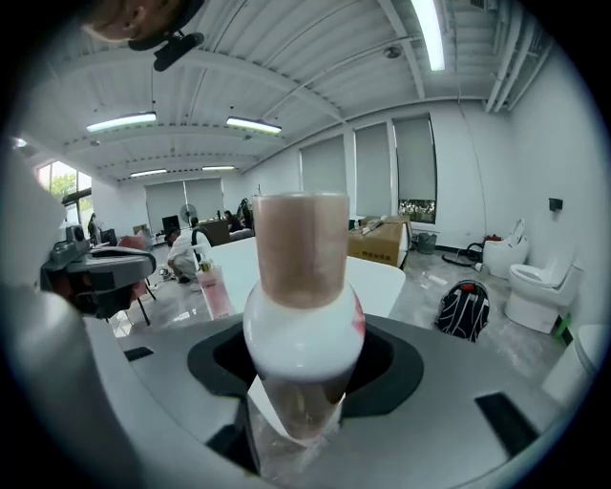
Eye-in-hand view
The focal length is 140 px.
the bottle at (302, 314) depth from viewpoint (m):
0.06
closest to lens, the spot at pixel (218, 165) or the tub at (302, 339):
tub at (302, 339)
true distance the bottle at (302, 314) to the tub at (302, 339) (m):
0.01
